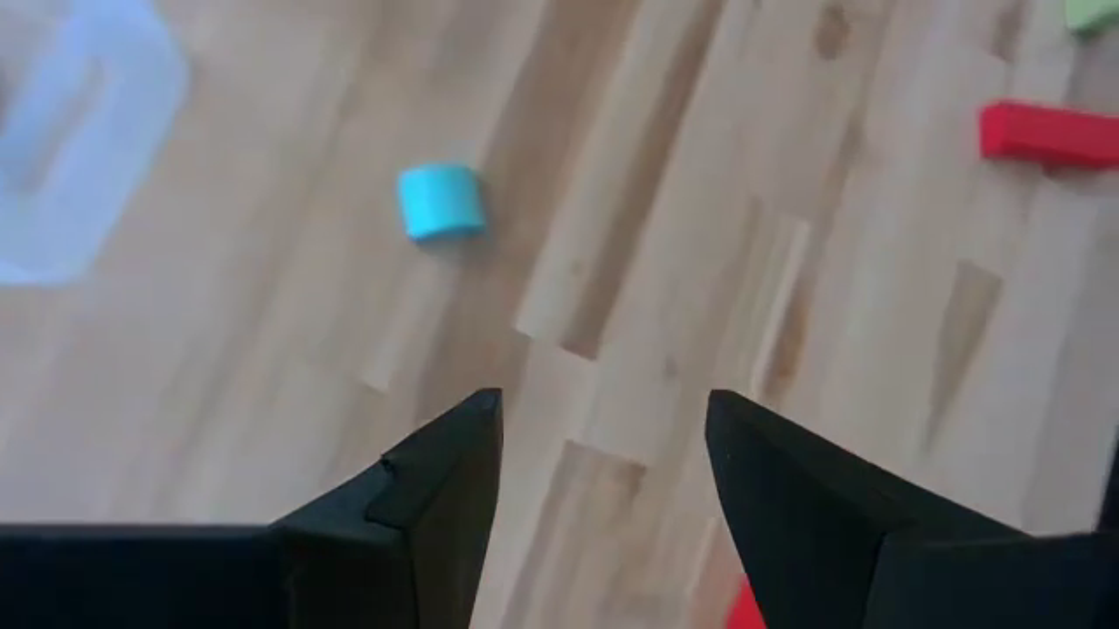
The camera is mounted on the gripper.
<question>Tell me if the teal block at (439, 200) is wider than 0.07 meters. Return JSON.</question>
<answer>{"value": false}</answer>
